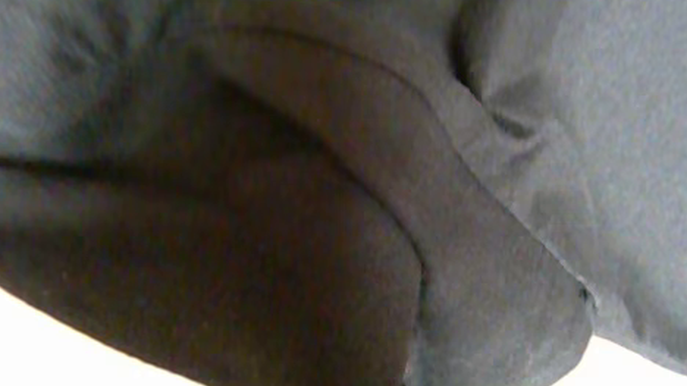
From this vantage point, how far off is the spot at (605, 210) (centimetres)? About 14.0 cm from the camera.
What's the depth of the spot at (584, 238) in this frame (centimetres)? I'd estimate 14.4 cm.
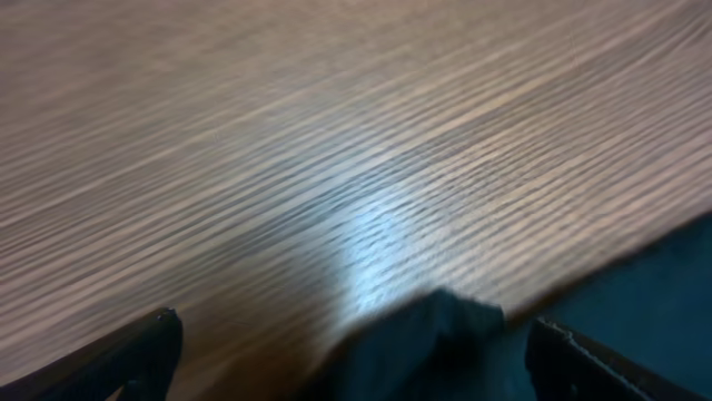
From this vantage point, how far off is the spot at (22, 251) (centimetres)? About 13.6 cm from the camera.
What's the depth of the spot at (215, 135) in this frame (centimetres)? I'd estimate 15.4 cm.
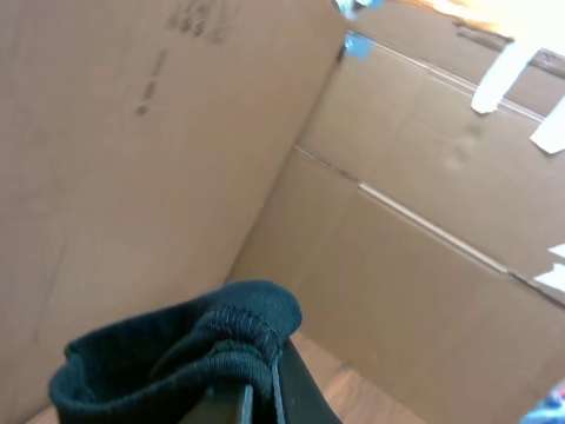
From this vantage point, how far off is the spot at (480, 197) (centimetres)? About 86.3 cm from the camera.
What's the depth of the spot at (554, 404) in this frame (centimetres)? I'd estimate 87.1 cm.
